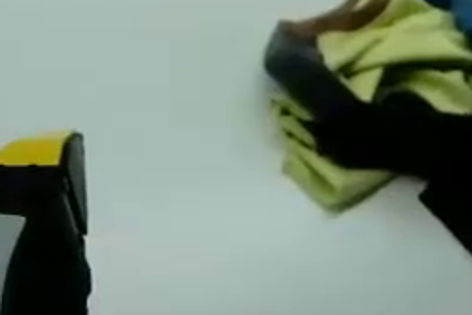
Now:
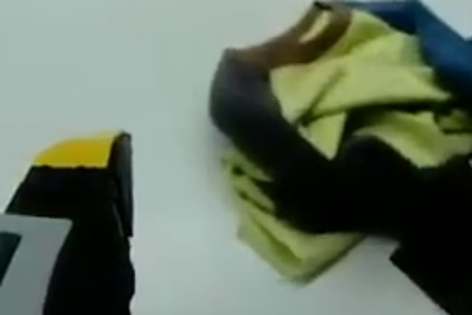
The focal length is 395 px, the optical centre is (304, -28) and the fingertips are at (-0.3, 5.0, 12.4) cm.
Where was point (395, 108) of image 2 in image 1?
[427, 66]
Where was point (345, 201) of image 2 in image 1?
[380, 144]
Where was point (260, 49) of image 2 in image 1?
[311, 21]
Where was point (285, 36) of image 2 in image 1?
[334, 12]
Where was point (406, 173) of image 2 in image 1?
[434, 117]
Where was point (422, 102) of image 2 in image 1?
[453, 62]
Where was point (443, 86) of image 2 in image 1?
out of view
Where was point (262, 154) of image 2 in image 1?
[307, 99]
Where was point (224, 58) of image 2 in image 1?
[278, 27]
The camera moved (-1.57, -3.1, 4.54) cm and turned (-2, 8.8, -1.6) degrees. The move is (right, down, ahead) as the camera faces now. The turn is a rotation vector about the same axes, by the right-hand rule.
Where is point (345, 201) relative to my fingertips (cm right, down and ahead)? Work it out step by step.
Match in image 1: (380, 144)
Lens distortion: too large to triangulate
Estimated depth ≈ 18.9 cm
Right of the camera ≈ 2.2 cm
Down from the camera ≈ 12.5 cm
From the fingertips = (right, down, depth) − fingertips = (2.2, 12.5, 18.9) − (-0.3, 5.0, 12.4) = (2.5, 7.5, 6.5) cm
Between the fingers? no
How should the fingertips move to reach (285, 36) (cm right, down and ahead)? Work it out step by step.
Match in image 1: (334, 12)
Lens distortion: small
With the camera's turn undone = (334, 12) rotated by (2, -8.8, 1.6) degrees = (272, -2)
Parallax in y = -2 − 36 = -38 px
Pixels from centre = -2 − (-28) = 26 px
Depth = (focal length × move down − pixels from centre × move ahead) / parallax = (395 × (-3.1) − 26 × 4.54) / (-38) = (-1224.5 − 118.04) / (-38) = -1342.54 / (-38) = 35.3 cm
Right of the camera = (x − centre x) × depth / focal length = (285 − 304) × 35.3 / 395 = -1.7 cm
Down from the camera = (y − centre y) × depth / focal length = (36 − (-28)) × 35.3 / 395 = 5.7 cm
From the fingertips = (right, down, depth) − fingertips = (-1.7, 5.7, 35.3) − (-0.3, 5.0, 12.4) = (-1.4, 0.7, 22.9) cm
Between the fingers? no
